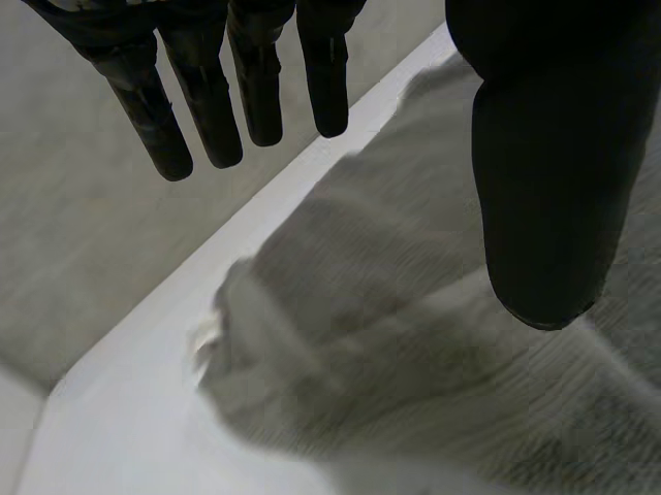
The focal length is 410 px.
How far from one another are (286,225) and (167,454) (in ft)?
0.679

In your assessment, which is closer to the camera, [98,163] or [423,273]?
[423,273]

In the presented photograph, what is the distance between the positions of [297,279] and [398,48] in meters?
0.646

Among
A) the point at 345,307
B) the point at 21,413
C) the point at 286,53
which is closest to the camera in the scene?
the point at 345,307

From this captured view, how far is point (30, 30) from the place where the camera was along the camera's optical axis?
0.533 m

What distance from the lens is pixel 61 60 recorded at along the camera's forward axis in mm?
554

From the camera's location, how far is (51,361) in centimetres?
62.1

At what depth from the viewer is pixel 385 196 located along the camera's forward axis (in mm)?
353

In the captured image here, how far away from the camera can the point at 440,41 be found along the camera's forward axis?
735mm

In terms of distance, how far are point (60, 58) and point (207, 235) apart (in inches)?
12.57

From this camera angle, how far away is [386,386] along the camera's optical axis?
0.212m

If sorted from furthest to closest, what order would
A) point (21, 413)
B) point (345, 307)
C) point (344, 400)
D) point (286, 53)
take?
point (286, 53)
point (21, 413)
point (345, 307)
point (344, 400)

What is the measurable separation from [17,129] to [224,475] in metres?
0.562

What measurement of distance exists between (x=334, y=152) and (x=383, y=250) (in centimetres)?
34.8

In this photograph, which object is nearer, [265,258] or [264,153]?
[265,258]

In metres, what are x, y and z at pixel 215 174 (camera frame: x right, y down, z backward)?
(-0.194, -0.128, -0.678)

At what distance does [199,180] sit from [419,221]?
471 millimetres

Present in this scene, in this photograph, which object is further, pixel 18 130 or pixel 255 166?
pixel 255 166

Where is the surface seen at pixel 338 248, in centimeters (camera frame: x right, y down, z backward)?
(0.5, -0.2, -32.8)

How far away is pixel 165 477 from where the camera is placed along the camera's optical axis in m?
0.277

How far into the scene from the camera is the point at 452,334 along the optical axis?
0.212 m

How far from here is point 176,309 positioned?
0.518 metres

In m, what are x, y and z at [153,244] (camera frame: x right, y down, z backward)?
(-0.289, -0.010, -0.656)
